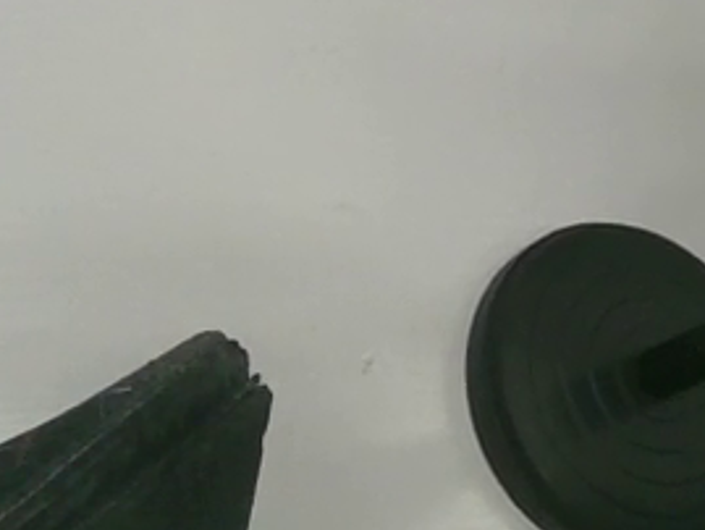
At what distance from the camera does the spot at (229, 85) appear? Use cm. No need to be exact.
Answer: 36 cm
Tell me the distance from the viewpoint to the spot at (40, 515). Use cm. No need to be exact.
Answer: 9 cm
Work out whether the spot at (32, 444) or the spot at (674, 211) is the more distant one.
Answer: the spot at (674, 211)
